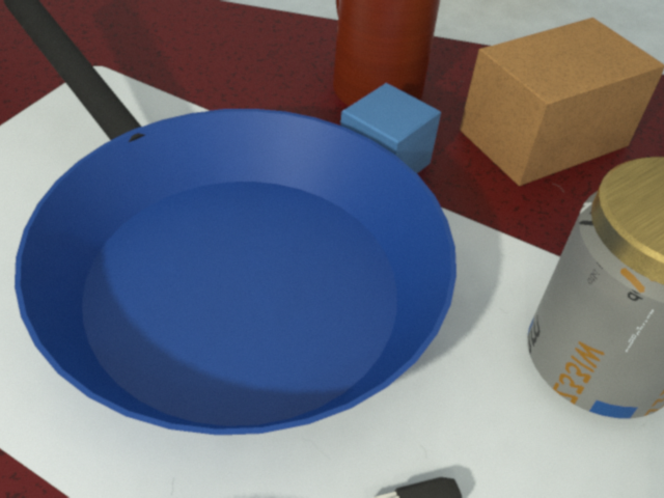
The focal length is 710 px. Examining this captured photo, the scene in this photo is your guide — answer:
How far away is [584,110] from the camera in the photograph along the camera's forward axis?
0.479 meters

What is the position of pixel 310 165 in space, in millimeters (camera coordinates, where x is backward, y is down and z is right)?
(-475, -56, -14)

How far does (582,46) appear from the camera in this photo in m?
0.502

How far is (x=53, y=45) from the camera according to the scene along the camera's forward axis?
18.97 inches

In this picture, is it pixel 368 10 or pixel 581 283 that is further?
pixel 368 10

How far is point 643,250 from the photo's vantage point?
0.994ft

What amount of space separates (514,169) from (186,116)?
0.752ft

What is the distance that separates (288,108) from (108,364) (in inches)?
10.23

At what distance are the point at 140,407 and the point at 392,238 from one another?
0.609ft

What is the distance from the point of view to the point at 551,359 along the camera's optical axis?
0.376 m

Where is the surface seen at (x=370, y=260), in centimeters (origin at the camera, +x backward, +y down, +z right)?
(-44.1, 0.7, 2.4)

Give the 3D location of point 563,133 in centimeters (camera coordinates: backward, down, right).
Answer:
(-48.6, -7.8, 15.6)

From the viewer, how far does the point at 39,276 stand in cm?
37.8

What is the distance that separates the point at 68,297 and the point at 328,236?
16.2 cm

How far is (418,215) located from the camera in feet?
1.405

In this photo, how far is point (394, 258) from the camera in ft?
1.435

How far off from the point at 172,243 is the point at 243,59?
221 millimetres

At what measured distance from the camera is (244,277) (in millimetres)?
425

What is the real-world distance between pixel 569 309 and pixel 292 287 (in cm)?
15.6

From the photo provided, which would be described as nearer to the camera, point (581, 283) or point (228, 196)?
point (581, 283)
